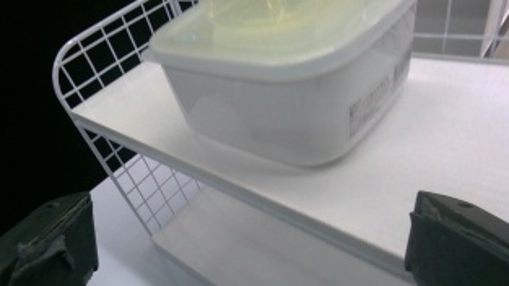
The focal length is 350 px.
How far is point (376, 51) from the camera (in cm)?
15.2
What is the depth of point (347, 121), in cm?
15.9
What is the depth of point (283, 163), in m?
0.188
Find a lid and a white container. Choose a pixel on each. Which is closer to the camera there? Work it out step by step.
Lid: at (257, 36), depth ≈ 16.2 cm
White container: at (285, 62), depth ≈ 13.8 cm
Compare the depths: 13.8 < 16.2
Closer to the camera: white container
